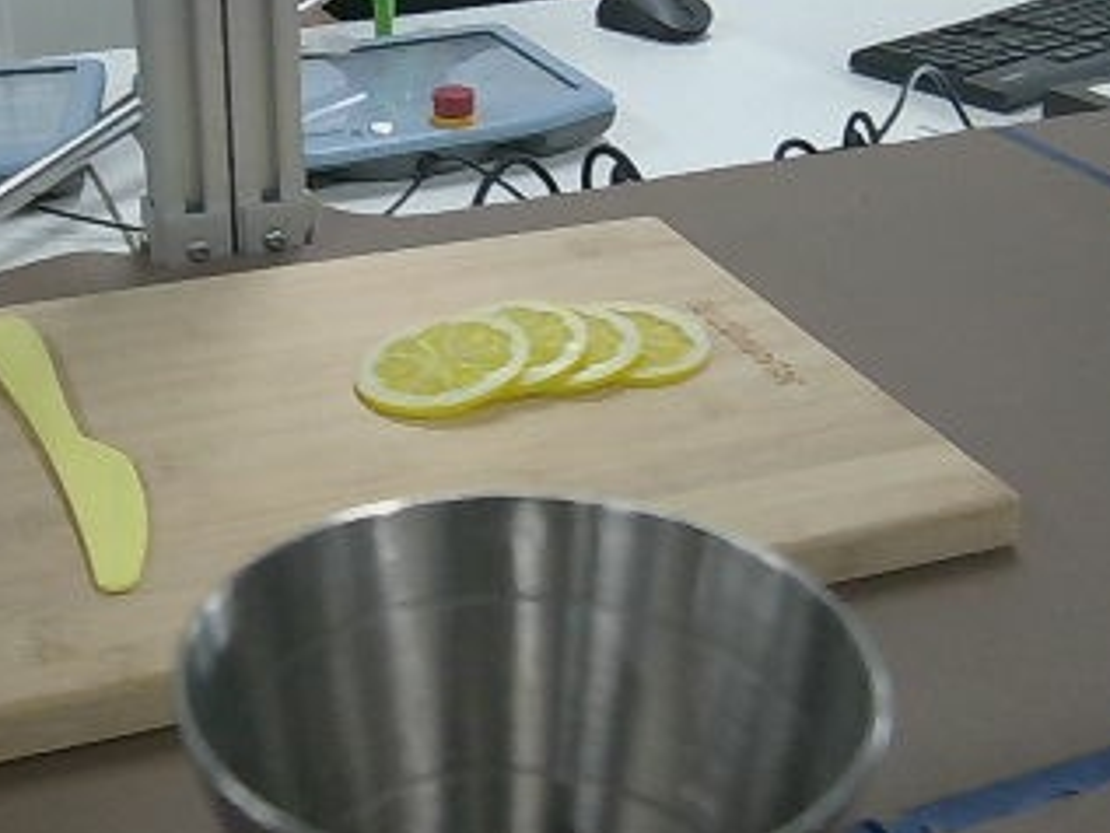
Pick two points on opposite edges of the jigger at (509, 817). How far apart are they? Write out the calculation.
Real size: about 4.0 cm
Opposite edges: (218, 817), (842, 817)
Size in the image = 842 - 218 = 624 px
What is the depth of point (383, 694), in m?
0.14
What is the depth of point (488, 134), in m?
1.05
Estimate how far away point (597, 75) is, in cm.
126.1
